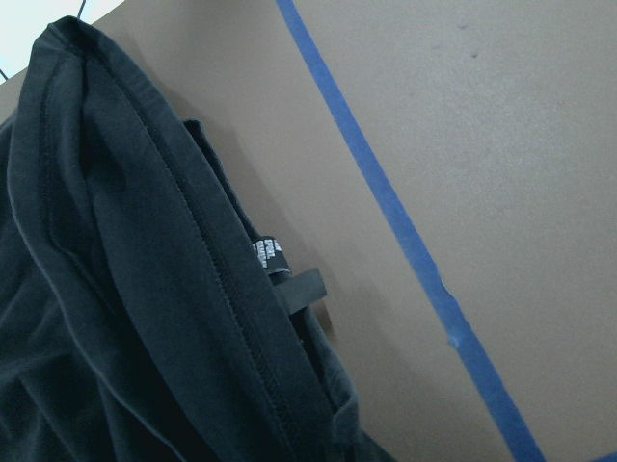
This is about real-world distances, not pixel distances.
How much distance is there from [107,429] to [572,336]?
203mm

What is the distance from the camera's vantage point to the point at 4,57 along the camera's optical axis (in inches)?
23.98

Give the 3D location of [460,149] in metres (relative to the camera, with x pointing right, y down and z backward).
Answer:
(0.073, -0.039, -0.216)

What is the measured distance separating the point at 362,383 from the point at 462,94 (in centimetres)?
15.0

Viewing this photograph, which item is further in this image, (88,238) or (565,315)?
(88,238)

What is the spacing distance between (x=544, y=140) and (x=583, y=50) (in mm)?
52

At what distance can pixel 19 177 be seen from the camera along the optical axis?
0.805ft

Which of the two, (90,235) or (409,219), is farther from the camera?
(90,235)

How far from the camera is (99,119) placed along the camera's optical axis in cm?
26.4

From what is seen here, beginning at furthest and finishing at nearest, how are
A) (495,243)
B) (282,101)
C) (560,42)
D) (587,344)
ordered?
(282,101), (560,42), (495,243), (587,344)

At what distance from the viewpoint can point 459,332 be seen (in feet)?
0.612

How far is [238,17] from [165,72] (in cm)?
6.4

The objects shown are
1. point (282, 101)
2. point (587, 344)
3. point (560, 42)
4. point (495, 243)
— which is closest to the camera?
point (587, 344)

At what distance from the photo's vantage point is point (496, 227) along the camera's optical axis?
0.647 ft

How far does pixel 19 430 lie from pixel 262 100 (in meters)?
0.220

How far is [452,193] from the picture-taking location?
21.0cm

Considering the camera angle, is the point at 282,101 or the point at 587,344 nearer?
the point at 587,344

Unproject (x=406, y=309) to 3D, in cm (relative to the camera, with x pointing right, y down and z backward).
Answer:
(4.3, 3.5, -19.7)

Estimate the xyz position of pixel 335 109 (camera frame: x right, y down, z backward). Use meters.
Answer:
(0.014, -0.068, -0.251)

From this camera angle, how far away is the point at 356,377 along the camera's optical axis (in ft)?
0.637

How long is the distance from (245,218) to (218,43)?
0.141 meters

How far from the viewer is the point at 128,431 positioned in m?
0.193

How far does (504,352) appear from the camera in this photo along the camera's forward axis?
0.584ft
